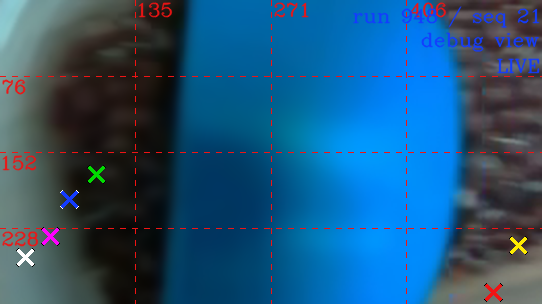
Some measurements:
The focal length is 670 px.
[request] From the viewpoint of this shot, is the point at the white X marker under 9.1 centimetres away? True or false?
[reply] false
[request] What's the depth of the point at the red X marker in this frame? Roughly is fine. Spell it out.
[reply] twenty-three centimetres
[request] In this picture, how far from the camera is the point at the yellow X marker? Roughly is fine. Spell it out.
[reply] eighteen centimetres
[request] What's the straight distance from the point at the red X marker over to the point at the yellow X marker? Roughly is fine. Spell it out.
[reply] five centimetres
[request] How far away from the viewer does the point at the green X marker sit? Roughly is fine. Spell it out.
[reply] sixteen centimetres
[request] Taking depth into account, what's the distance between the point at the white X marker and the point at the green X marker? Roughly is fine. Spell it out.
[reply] five centimetres
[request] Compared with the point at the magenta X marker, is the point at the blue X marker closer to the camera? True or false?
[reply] true
